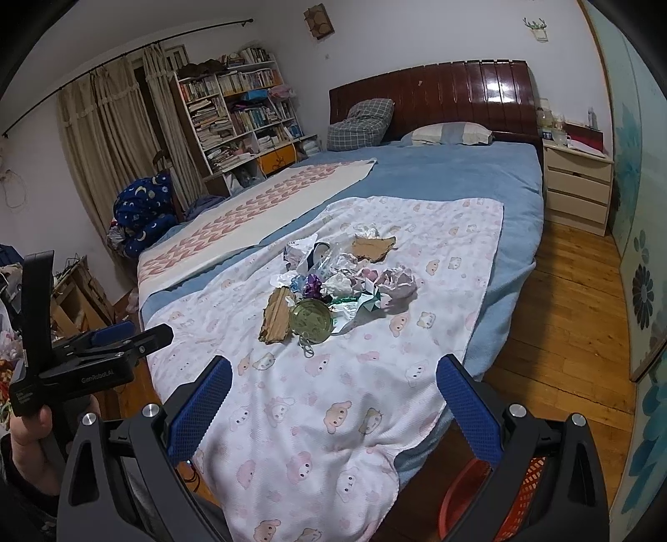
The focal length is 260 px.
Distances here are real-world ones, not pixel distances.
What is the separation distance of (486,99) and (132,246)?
2728 mm

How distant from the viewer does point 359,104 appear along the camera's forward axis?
171.4 centimetres

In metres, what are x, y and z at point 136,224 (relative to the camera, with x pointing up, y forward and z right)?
(0.448, 1.429, -1.440)

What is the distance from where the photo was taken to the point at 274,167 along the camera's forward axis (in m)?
2.172

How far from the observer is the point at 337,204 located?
2.542 ft

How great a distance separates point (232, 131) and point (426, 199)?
2195mm

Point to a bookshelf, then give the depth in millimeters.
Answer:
(238, 113), 1967 millimeters

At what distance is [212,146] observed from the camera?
190.1 centimetres

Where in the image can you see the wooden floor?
(563, 313)

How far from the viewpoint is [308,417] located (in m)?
0.224

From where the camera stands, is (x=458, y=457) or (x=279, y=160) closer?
(x=458, y=457)

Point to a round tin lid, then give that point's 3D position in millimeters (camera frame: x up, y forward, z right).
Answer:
(312, 321), at (-44, 319, -27)

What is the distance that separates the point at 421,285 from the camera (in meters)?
0.361

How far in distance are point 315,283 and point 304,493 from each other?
287 millimetres

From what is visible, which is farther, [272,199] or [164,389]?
[272,199]

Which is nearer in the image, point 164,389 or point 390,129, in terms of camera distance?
point 164,389

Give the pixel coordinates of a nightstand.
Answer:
(577, 188)

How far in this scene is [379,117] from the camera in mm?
1611

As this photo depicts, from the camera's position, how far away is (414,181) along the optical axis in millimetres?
822

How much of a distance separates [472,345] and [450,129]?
5.220 ft

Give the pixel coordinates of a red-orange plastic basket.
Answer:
[521,500]

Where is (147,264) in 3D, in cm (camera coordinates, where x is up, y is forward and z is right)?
(10.0, 94.1, -84.7)
